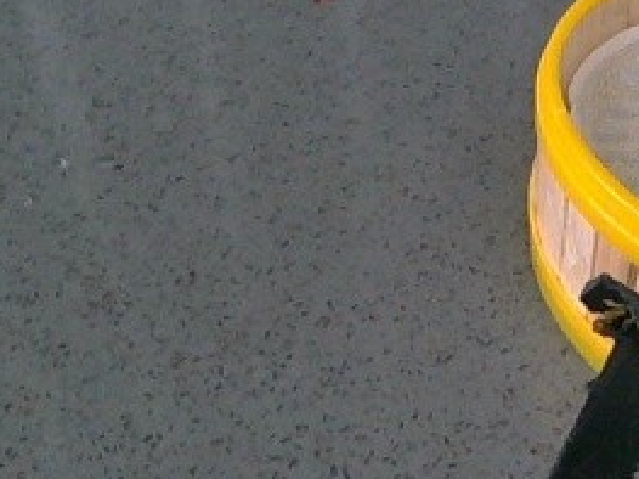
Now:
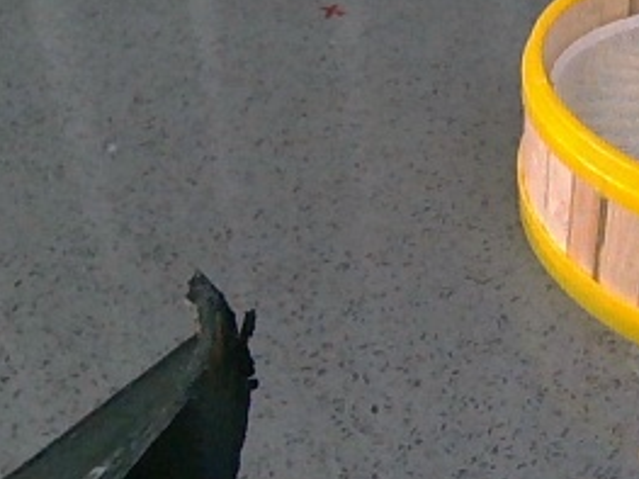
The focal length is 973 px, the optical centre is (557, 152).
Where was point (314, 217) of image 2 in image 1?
[292, 256]
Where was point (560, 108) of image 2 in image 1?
[580, 145]
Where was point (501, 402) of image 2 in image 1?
out of view
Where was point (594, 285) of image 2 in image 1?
hidden
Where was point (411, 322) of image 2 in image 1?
[401, 396]
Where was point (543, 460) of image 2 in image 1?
out of view
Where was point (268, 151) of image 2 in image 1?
[242, 170]
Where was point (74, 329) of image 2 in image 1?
[2, 402]
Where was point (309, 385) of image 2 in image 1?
out of view
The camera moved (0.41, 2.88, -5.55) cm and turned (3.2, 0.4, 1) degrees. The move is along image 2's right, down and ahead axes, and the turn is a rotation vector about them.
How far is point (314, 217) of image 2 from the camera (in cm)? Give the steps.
In image 1: (292, 256)
Lens distortion: small
With the camera's turn undone = (292, 256) rotated by (-3.2, -0.4, -1) degrees = (285, 316)
Disparity in y = 316 − 217 = 99 px
Pixels from centre = 316 − 152 = 164 px
Depth = (focal length × move down − pixels from centre × move ahead) / disparity = (973 × 2.88 − 164 × (-5.55)) / 99 = (2802.24 − (-910.2)) / 99 = 3712.44 / 99 = 37.5 cm
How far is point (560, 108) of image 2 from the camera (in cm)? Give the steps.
In image 1: (580, 145)
Lens distortion: small
With the camera's turn undone = (580, 145) rotated by (-3.2, -0.4, -1) degrees = (574, 199)
Disparity in y = 199 − 108 = 91 px
Pixels from centre = 199 − 152 = 47 px
Depth = (focal length × move down − pixels from centre × move ahead) / disparity = (973 × 2.88 − 47 × (-5.55)) / 91 = (2802.24 − (-260.85)) / 91 = 3063.09 / 91 = 33.7 cm
